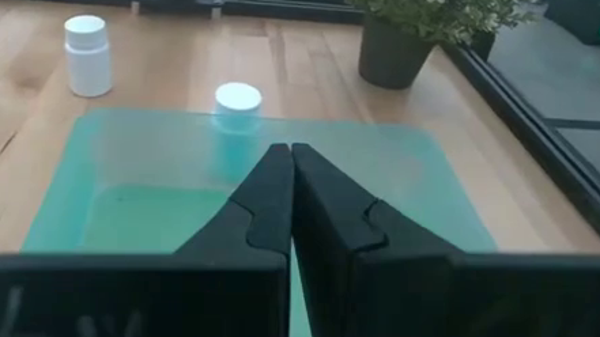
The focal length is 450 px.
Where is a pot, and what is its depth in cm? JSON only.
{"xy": [393, 52], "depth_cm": 46.9}
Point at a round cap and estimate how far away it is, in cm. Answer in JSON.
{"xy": [86, 26], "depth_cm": 39.9}
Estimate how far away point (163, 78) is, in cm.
47.1
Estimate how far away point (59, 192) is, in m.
0.254
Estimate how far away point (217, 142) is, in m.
0.326
